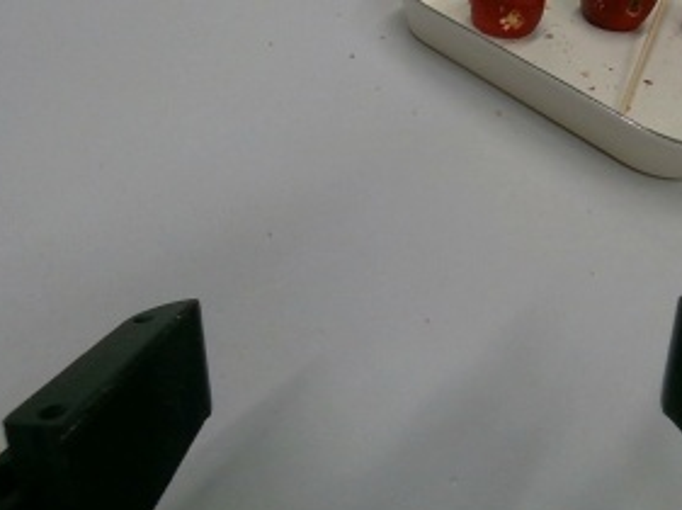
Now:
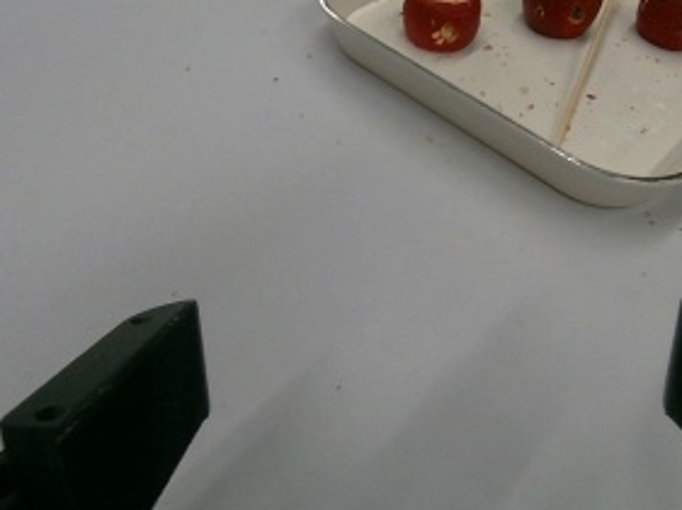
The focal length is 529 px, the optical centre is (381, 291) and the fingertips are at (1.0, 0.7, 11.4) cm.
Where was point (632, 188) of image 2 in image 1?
out of view
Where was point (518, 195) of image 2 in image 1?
[583, 165]
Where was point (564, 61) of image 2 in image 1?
[622, 50]
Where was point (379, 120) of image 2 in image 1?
[450, 95]
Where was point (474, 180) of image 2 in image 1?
[541, 150]
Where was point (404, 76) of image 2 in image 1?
[475, 54]
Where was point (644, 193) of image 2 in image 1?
out of view
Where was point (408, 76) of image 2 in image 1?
[480, 53]
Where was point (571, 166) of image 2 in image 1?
[640, 134]
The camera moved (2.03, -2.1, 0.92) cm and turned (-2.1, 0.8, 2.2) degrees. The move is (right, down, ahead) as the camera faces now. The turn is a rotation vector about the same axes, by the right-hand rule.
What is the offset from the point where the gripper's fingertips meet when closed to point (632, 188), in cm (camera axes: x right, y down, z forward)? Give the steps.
Match in image 1: out of view, so can't triangulate
Estimated depth: about 14.8 cm
Right of the camera = (x - centre x) * depth / focal length = (632 - 381) * 14.8 / 529 = 7.0 cm
Down from the camera = (y - centre y) * depth / focal length = (188 - 291) * 14.8 / 529 = -2.9 cm
From the fingertips = (right, down, depth) - fingertips = (7.0, -2.9, 14.8) - (1.0, 0.7, 11.4) = (6.0, -3.6, 3.4) cm
Is that point where the fingertips would close? no
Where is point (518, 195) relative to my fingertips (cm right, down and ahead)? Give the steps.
Match in image 1: (583, 165)
Lens distortion: small
Corrected for the turn = (583, 165) rotated by (2.1, -0.8, -2.2) degrees = (571, 137)
Shift in y = 137 - 195 = -58 px
Pixels from centre = 137 - 291 = -154 px
Depth = (focal length * move down - pixels from centre * move ahead) / shift = (529 * (-2.1) - (-154) * 0.92) / (-58) = (-1110.9 - (-141.68)) / (-58) = -969.22 / (-58) = 16.7 cm
Right of the camera = (x - centre x) * depth / focal length = (518 - 381) * 16.7 / 529 = 4.3 cm
Down from the camera = (y - centre y) * depth / focal length = (195 - 291) * 16.7 / 529 = -3.0 cm
From the fingertips = (right, down, depth) - fingertips = (4.3, -3.0, 16.7) - (1.0, 0.7, 11.4) = (3.3, -3.7, 5.3) cm
Is that point where the fingertips would close? no
